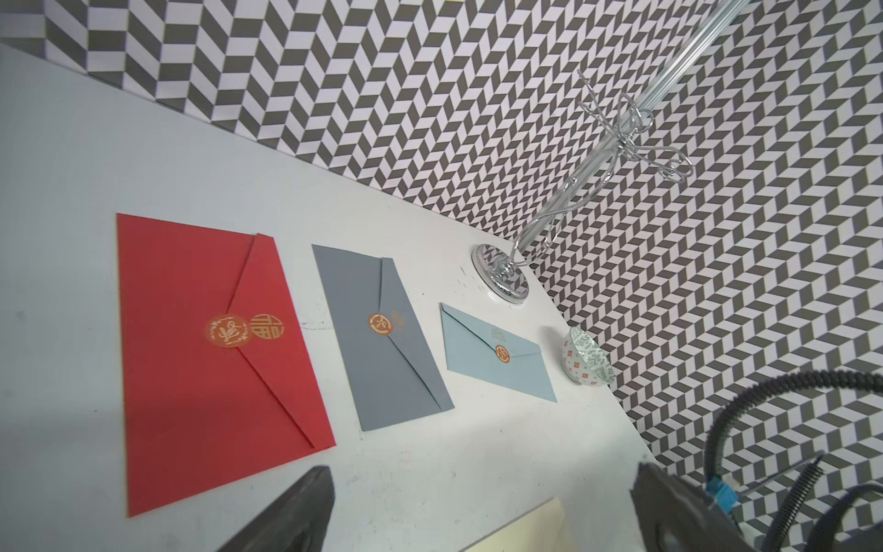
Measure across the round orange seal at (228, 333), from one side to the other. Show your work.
Actual size ≈ 2.8 cm
Edge pixels: (228, 313), (228, 347)
Size in pixels = 347 - 313 = 34 px
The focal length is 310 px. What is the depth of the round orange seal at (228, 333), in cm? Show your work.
Depth = focal length * actual size / size in pixels = 310 * 2.8 / 34 = 25.5 cm
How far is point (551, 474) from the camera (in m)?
0.397
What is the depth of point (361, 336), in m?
0.340
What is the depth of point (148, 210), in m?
0.277
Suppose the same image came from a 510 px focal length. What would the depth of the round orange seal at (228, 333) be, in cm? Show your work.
Depth = focal length * actual size / size in pixels = 510 * 2.8 / 34 = 42.0 cm
